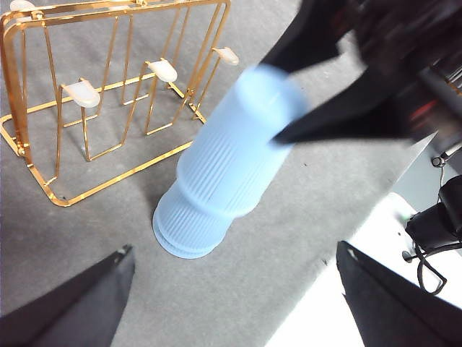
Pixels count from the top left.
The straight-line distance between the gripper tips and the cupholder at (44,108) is 0.369 m.
